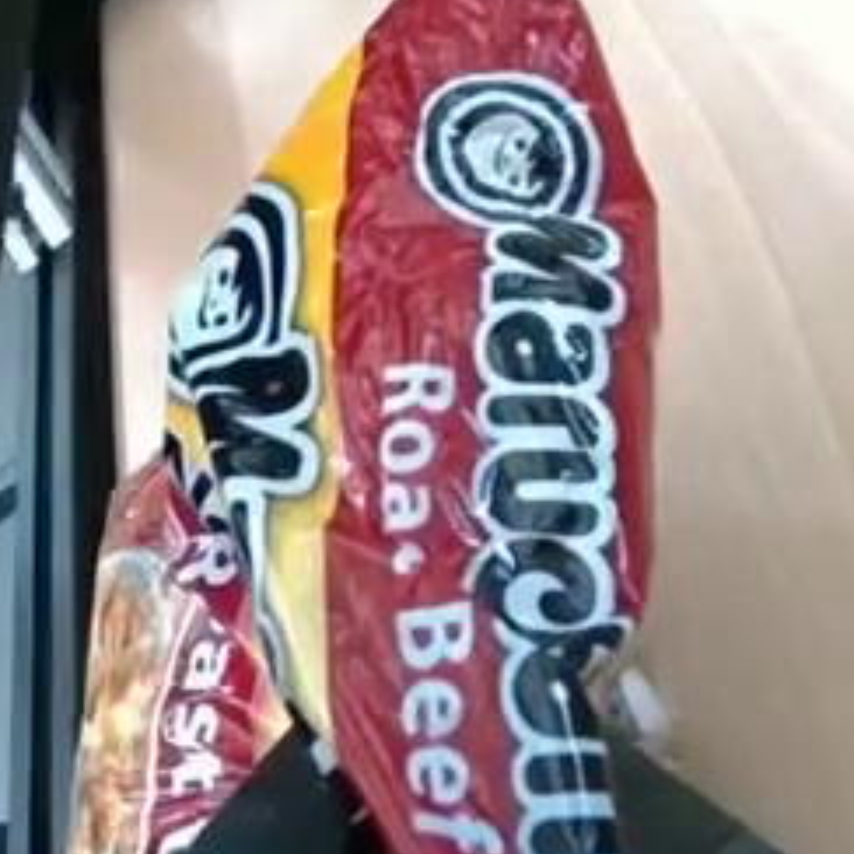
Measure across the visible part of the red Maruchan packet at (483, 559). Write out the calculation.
Real size: about 3.0 cm
Endpoints: (245, 564), (648, 556)
Size in pixels = sqrt((648 - 245)^2 + (564 - 556)^2) = 403 px
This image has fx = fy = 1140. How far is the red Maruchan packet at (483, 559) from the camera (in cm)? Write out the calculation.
Depth = focal length * real size / size in pixels = 1140 * 3.0 / 403 = 8.5 cm
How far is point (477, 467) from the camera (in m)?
0.082
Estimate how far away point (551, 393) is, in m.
0.085
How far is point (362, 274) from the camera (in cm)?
9.0
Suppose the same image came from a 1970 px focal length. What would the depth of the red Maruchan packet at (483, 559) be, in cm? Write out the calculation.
Depth = focal length * real size / size in pixels = 1970 * 3.0 / 403 = 14.7 cm
